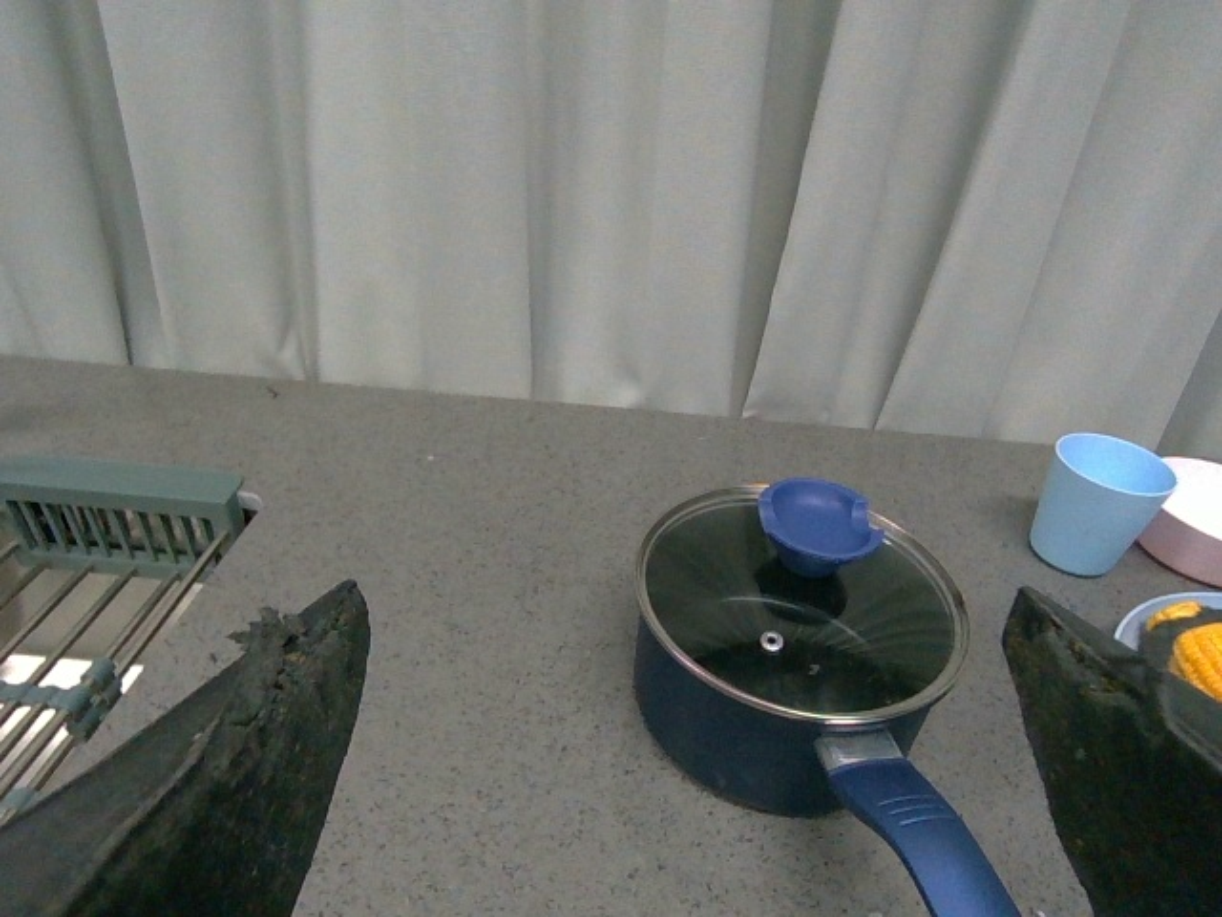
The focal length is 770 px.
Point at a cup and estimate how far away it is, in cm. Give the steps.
Pixel: (1089, 526)
Edge pixels: (1080, 576), (1123, 439)
Size in pixels = √((1123 - 1080)² + (576 - 439)²) = 144 px
True size ≈ 10.6 cm
Distance from the camera = focal length · true size / size in pixels = 770 · 10.6 / 144 = 56.7 cm
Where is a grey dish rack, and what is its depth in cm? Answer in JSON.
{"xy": [107, 543], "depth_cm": 60.9}
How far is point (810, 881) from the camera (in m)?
0.352
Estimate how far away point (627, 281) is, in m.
0.653
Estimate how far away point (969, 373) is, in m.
0.672
